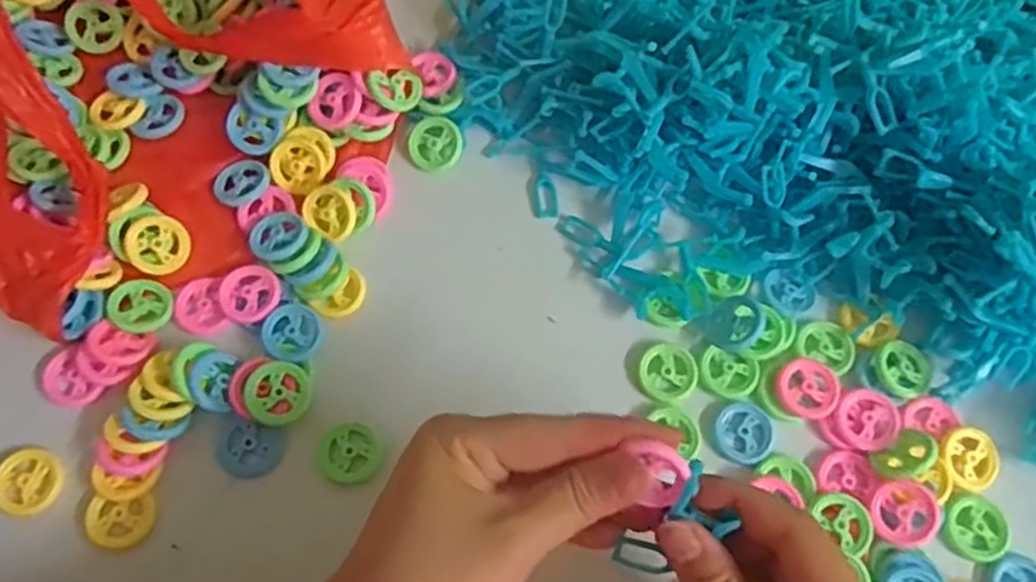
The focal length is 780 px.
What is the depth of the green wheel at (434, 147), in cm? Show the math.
Edge pixels: (405, 144), (464, 144)
Real span ≈ 3.2 cm
Span in pixels = 464 - 405 = 59 px
Depth = focal length * real span / span in pixels = 780 * 3.2 / 59 = 42.3 cm
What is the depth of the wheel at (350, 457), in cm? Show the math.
Edge pixels: (317, 452), (384, 452)
Real span ≈ 3.1 cm
Span in pixels = 384 - 317 = 67 px
Depth = focal length * real span / span in pixels = 780 * 3.1 / 67 = 36.1 cm
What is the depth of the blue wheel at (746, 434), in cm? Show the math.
Edge pixels: (742, 402), (742, 466)
Real span ≈ 3.1 cm
Span in pixels = 466 - 402 = 64 px
Depth = focal length * real span / span in pixels = 780 * 3.1 / 64 = 37.8 cm
